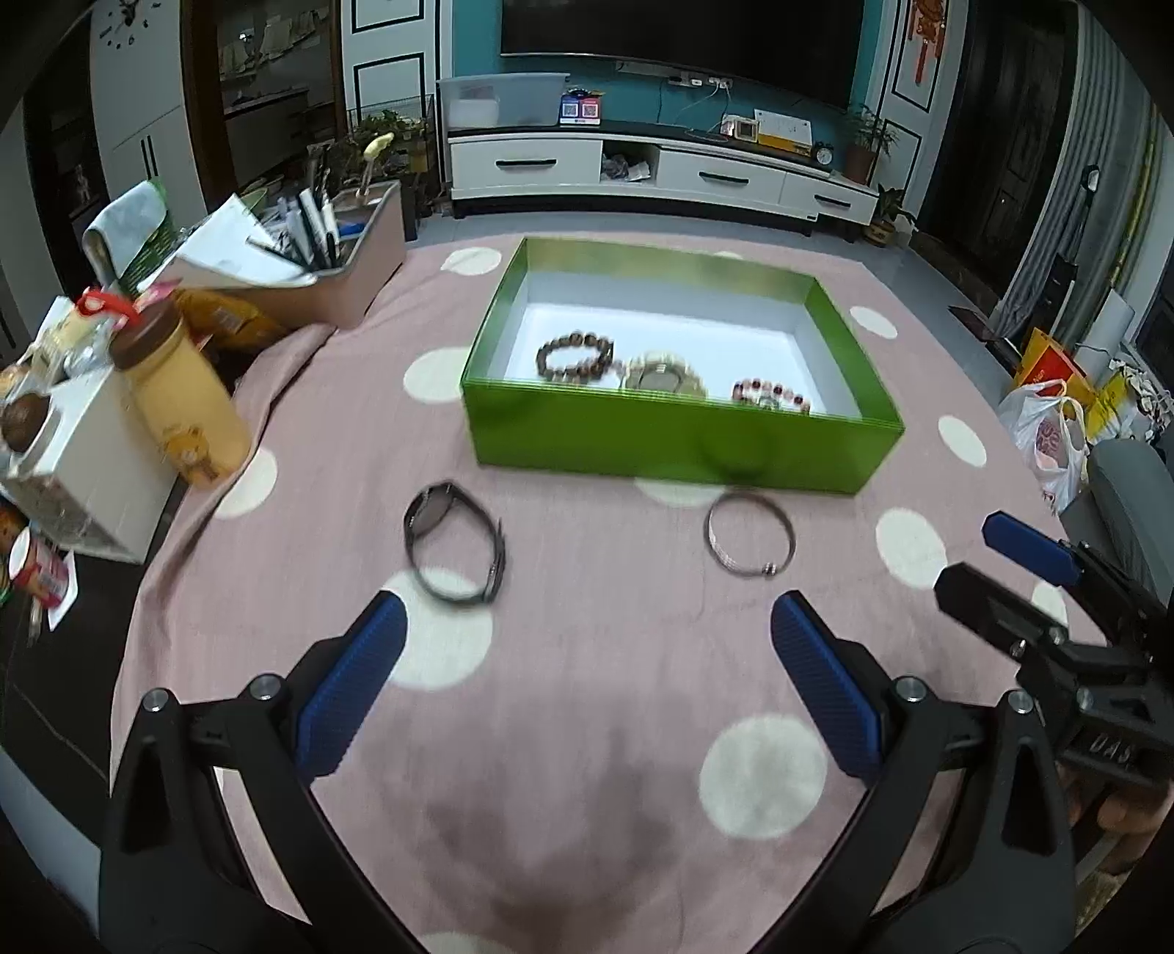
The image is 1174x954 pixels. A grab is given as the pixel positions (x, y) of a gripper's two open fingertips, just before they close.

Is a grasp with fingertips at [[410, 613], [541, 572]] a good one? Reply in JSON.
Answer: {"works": false, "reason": "slips"}

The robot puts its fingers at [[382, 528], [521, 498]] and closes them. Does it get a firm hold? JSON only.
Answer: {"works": false, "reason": "blocked"}

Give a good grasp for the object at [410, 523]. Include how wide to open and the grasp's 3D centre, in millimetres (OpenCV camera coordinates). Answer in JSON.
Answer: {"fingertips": [[397, 576], [519, 529]], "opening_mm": 76, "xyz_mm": [-72, 49, 242]}

